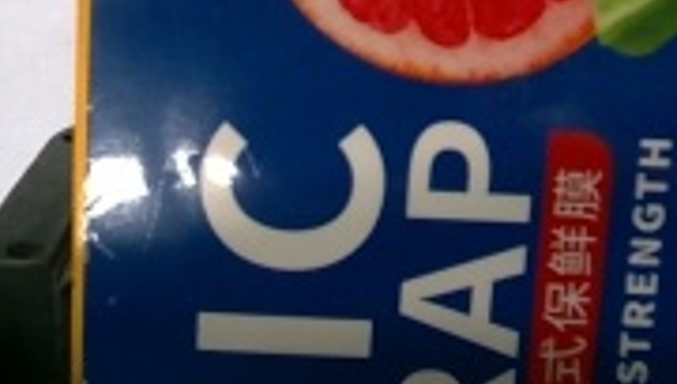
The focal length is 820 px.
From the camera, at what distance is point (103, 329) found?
2.30 inches

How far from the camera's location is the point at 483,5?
5.5cm

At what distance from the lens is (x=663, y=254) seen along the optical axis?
5.9 centimetres

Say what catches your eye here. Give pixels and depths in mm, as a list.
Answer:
- box [411, 129]: 57 mm

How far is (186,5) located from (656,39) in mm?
32

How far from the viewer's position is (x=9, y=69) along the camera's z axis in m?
0.236

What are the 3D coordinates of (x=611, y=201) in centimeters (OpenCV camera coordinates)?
(1.9, 0.1, 5.8)

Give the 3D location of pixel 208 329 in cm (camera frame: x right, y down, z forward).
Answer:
(-0.9, 1.0, 5.9)

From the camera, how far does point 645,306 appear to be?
6.0 cm

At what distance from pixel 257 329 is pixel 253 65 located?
1.9 cm

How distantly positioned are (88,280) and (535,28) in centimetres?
3.6

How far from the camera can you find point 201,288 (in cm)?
5.8

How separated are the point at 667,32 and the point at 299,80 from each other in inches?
0.99

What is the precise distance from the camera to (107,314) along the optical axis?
2.30 inches

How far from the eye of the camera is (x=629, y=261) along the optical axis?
0.194ft
